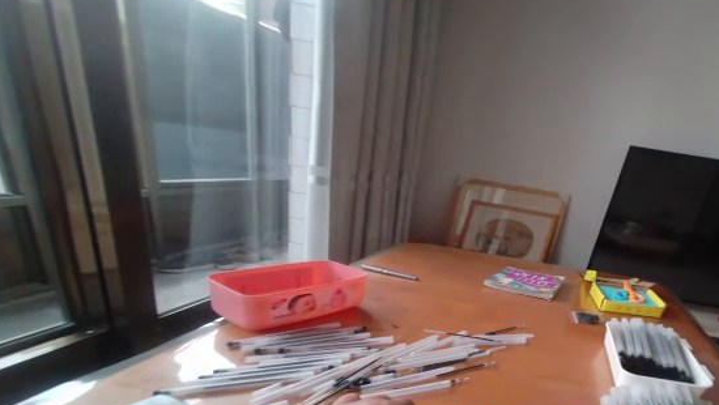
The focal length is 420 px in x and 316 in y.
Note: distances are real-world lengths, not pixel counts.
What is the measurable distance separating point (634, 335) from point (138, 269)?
3.337 ft

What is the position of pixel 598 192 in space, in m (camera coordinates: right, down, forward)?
(0.897, -0.085, 1.492)

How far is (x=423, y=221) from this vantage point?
5.902 ft

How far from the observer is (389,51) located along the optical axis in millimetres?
1279

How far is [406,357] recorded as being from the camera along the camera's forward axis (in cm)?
54.3

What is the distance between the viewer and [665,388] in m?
0.375

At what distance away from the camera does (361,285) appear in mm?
730

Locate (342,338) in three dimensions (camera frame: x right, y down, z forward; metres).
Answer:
(-0.031, 0.258, 0.614)

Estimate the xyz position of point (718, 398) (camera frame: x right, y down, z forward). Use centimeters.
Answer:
(47.1, 34.7, 39.4)

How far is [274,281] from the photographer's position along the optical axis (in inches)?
31.45

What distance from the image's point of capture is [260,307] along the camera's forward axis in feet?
2.122

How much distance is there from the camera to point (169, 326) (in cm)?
115.6

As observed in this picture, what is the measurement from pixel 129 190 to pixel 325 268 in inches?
16.64

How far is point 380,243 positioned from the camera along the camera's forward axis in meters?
1.493

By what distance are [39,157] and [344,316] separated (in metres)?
0.675
